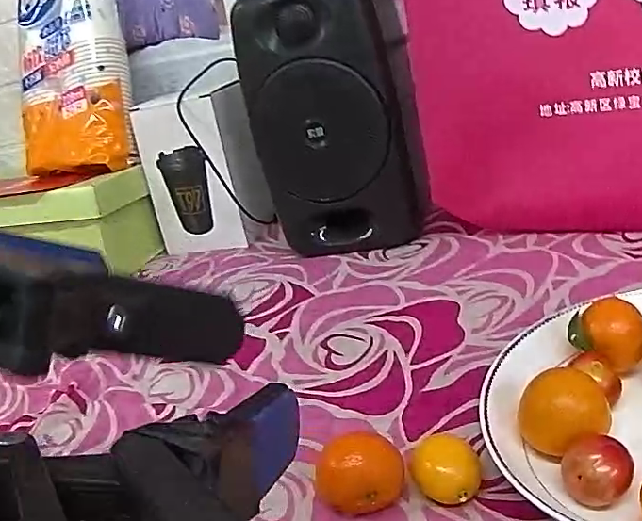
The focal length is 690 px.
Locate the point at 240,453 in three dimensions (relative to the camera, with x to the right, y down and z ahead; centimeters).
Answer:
(-1.4, 3.0, 10.9)

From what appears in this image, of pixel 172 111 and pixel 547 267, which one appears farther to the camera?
pixel 172 111

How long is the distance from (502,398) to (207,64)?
491 millimetres

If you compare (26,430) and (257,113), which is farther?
(257,113)

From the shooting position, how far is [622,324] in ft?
1.108

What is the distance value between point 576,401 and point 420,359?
13.8cm

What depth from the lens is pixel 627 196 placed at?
47.3cm

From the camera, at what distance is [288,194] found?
1.904ft

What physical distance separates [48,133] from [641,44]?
0.548 m

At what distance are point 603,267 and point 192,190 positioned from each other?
0.376 meters

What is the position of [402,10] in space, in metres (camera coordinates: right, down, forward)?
(0.067, -0.224, 0.604)

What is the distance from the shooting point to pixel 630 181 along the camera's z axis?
1.536 feet

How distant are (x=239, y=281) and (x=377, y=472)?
0.294 meters

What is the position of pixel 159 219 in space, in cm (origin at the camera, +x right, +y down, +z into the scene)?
(-15.9, -3.8, 67.6)

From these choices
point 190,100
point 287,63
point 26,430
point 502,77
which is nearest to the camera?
point 26,430

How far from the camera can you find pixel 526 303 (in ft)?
1.440

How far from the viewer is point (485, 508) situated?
0.298m

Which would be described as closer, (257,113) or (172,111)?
(257,113)

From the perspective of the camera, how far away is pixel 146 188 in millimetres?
667

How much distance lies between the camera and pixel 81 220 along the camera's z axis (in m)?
0.617

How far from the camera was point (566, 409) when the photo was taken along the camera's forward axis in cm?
29.6

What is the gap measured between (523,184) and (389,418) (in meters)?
0.220

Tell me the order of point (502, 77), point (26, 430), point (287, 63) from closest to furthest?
1. point (26, 430)
2. point (502, 77)
3. point (287, 63)
